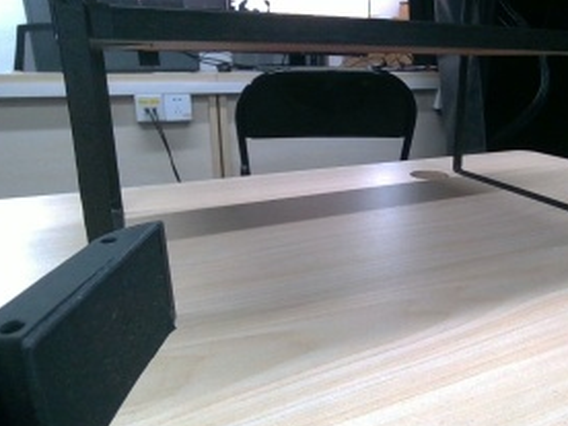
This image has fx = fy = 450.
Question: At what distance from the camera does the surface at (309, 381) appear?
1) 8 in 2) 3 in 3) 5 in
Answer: 1

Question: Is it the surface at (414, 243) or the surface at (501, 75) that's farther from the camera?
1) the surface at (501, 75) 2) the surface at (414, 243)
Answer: 1

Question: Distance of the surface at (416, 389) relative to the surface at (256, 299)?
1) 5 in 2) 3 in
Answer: 1

